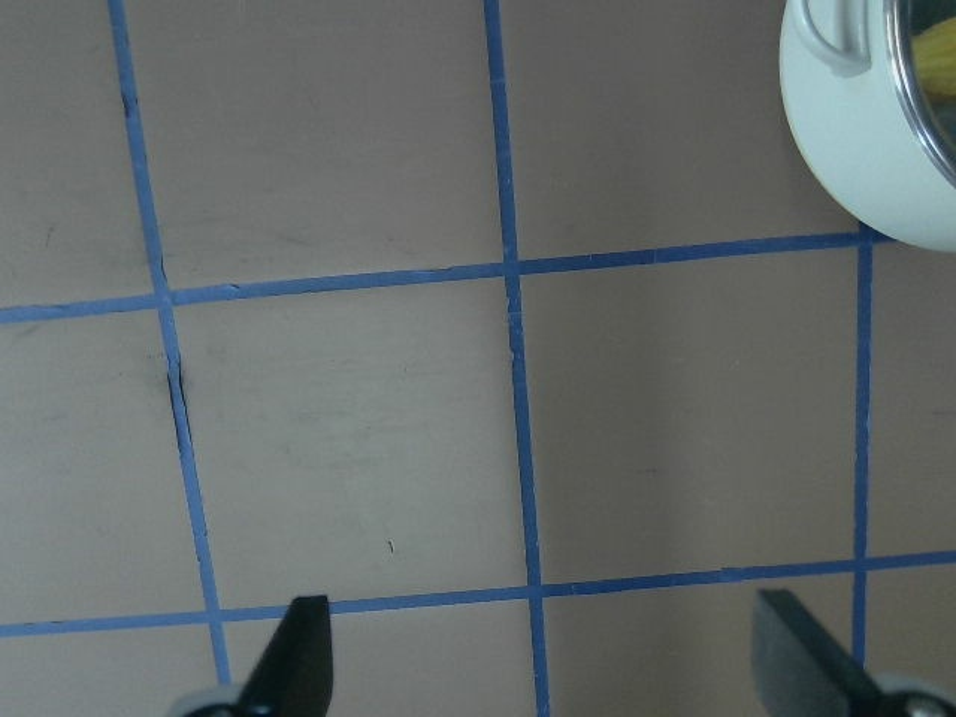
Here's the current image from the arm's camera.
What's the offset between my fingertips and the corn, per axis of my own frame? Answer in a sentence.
The gripper-frame move from the fingertips to the corn is 0.234 metres right, 0.206 metres up and 0.236 metres forward.
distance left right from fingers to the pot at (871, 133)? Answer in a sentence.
The left-right offset of the pot with respect to the end effector is 0.189 metres right.
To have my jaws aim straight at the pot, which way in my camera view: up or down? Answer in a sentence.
In the camera picture, the jaws need to travel toward the pot by going up.
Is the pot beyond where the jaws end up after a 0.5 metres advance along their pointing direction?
Nope
